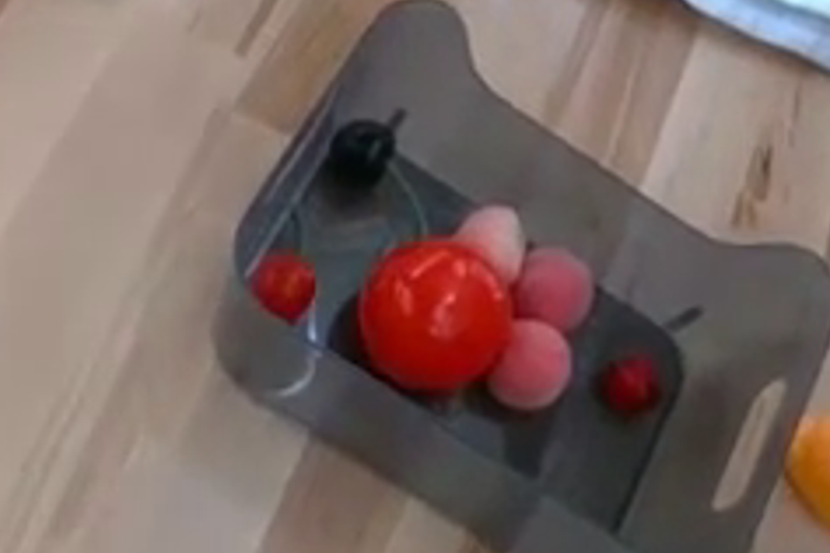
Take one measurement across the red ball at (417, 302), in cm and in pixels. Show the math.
True size ≈ 5.4 cm
Edge pixels: (379, 264), (486, 370)
Size in pixels = √((486 − 379)² + (370 − 264)²) = 151 px
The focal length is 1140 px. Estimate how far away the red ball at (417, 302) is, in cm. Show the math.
Distance = focal length × true size ÷ size in pixels = 1140 × 5.4 ÷ 151 = 40.8 cm
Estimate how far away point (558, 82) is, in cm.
49.9
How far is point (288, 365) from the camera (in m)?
0.385
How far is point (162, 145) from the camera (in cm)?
44.2
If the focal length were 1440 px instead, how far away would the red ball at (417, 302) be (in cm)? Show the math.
Distance = focal length × true size ÷ size in pixels = 1440 × 5.4 ÷ 151 = 51.5 cm
